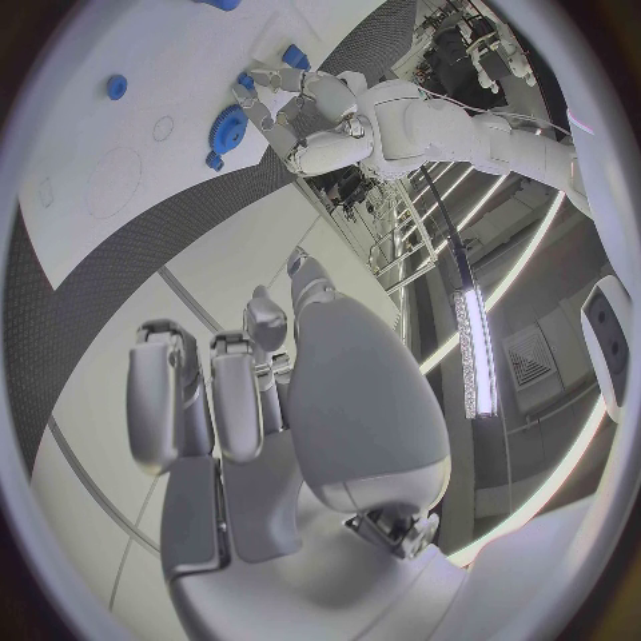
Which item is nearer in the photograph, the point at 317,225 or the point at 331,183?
the point at 317,225

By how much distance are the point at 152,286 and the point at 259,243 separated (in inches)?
25.20

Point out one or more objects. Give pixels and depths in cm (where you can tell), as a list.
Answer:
- board (95, 160)
- gear (229, 130): 16.2 cm

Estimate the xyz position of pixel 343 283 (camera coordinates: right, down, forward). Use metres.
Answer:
(0.204, -0.199, 1.223)

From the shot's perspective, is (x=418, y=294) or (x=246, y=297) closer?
(x=246, y=297)

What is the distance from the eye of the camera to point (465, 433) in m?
1.242

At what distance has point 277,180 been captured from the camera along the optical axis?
1.662 feet

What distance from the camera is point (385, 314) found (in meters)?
1.312

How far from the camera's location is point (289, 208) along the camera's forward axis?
3.443 ft

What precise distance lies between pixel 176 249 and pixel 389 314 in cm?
136.7

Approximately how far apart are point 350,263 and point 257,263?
0.625 metres

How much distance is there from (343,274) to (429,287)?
1965 millimetres

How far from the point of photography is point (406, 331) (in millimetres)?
2235

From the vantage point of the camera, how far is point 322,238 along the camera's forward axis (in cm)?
115.2

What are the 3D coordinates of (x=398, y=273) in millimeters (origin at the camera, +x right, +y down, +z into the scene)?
(1263, -560, 2488)

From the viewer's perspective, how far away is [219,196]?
29.8cm

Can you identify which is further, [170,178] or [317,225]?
[317,225]

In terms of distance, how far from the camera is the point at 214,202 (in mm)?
293
